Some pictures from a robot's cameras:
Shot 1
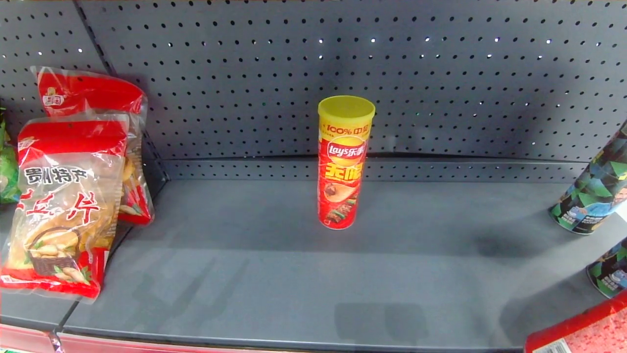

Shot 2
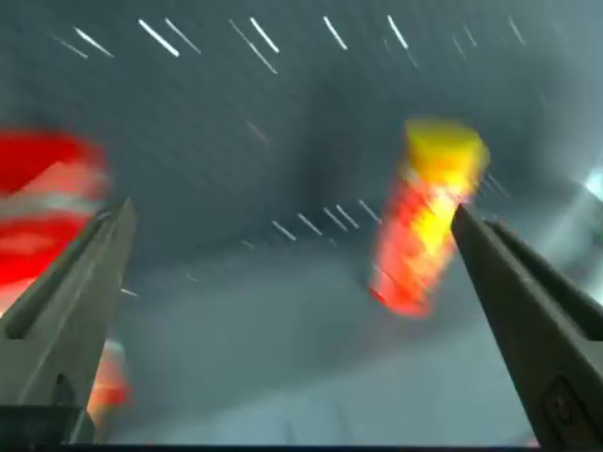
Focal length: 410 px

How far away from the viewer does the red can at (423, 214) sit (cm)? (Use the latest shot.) 42.2 cm
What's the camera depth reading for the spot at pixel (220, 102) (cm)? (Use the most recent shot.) 38.5 cm
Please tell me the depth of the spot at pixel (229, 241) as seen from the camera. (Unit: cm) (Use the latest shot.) 48.0 cm
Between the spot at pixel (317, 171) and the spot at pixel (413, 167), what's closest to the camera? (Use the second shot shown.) the spot at pixel (413, 167)
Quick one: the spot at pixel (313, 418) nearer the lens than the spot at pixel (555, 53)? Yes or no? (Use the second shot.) yes
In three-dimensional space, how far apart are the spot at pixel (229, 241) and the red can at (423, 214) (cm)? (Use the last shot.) 21.6 cm
